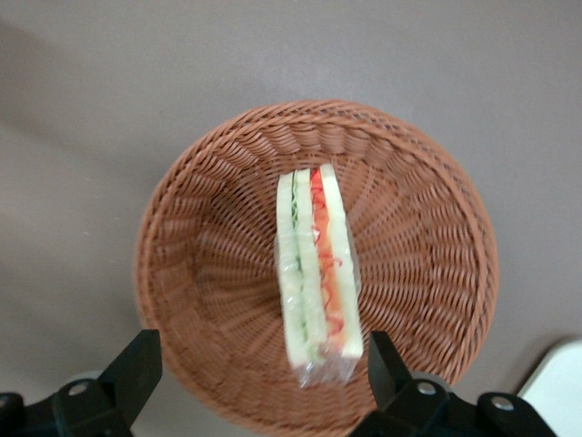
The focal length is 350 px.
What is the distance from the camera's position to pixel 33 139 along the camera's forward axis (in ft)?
1.064

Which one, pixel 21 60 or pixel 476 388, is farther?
pixel 476 388

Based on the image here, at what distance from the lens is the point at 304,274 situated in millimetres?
234

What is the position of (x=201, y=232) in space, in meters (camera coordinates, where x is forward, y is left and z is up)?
(0.324, 0.085, -0.009)

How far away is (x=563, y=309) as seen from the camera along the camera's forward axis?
33.6 centimetres

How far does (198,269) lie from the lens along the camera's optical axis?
0.331m

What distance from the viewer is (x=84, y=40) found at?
0.305 meters

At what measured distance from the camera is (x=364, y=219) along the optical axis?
30.8cm

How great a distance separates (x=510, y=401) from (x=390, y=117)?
0.658ft

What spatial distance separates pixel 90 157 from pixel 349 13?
264mm

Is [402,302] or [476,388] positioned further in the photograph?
[476,388]

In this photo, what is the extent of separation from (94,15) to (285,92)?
177 millimetres

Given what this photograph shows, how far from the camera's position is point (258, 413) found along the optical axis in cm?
32.2

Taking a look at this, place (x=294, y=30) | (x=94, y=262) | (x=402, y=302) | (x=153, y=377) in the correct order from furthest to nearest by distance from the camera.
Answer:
1. (x=94, y=262)
2. (x=402, y=302)
3. (x=294, y=30)
4. (x=153, y=377)

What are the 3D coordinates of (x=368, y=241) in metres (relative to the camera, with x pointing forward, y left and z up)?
(0.310, -0.066, -0.016)

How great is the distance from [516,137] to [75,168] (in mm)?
401

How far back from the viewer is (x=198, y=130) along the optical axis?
1.038 feet

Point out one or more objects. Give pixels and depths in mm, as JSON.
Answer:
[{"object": "sandwich", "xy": [317, 274], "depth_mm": 234}, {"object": "basket", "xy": [183, 191], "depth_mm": 281}]
